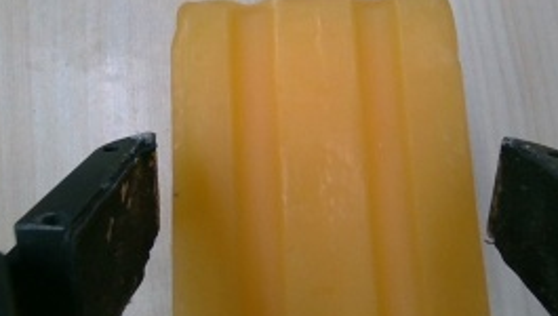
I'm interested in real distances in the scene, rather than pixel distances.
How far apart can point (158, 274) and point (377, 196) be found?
117 mm

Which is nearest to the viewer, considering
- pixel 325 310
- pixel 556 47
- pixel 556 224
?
pixel 556 224

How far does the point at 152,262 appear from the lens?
191 mm

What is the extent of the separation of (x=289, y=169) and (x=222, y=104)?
2.2cm

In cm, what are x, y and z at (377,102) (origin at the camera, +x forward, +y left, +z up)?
(11.0, -2.4, 1.4)

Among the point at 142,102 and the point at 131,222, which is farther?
the point at 142,102

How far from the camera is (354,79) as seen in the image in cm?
11.0

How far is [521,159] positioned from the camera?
87 mm

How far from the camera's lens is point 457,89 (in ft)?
0.360

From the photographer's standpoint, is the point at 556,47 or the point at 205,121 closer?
the point at 205,121

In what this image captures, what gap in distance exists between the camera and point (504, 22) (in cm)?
19.8

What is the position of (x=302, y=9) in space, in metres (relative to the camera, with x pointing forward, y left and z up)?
(0.112, -0.006, 0.037)

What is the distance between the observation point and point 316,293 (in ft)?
0.344

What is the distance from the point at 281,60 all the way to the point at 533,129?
0.448 ft

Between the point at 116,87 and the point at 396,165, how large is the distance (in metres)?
0.138

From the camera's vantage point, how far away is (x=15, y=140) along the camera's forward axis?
7.78 inches

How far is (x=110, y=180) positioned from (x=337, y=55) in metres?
0.061

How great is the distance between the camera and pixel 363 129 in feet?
0.358

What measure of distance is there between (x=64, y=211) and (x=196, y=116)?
4.6 centimetres

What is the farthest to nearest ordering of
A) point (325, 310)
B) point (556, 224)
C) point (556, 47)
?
1. point (556, 47)
2. point (325, 310)
3. point (556, 224)

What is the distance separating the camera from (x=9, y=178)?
0.643ft

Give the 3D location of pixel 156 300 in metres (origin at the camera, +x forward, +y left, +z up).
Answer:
(0.190, 0.050, -0.057)

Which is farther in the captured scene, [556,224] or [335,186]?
[335,186]
